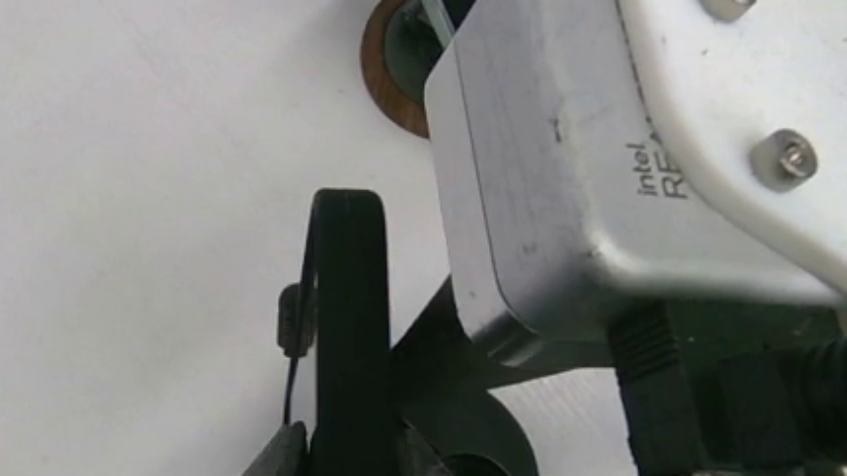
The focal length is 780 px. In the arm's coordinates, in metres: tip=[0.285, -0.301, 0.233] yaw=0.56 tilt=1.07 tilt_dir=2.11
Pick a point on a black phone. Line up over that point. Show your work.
Black phone: at (350, 344)
Spot straight below the gripper: (349, 445)
Gap right in the image ≈ 0.000 m
Gap up in the image ≈ 0.017 m
Image right, in the arm's axes = (cos(yaw), sin(yaw)) = (cos(0.56), sin(0.56)) = (0.847, 0.531)
Image up, in the arm's axes = (-sin(yaw), cos(yaw)) = (-0.531, 0.847)
Move = gap right * image right + gap up * image up = 0.000 * (0.847, 0.531) + 0.017 * (-0.531, 0.847) = (-0.009, 0.014) m
New position = tip + move = (0.285, -0.301) + (-0.009, 0.014) = (0.276, -0.287) m
Distance to move = sqrt((-0.009)^2 + 0.014^2) = 0.017 m
Lined up to begin with (within 0.02 m)? 0.017 < 0.02, so yes
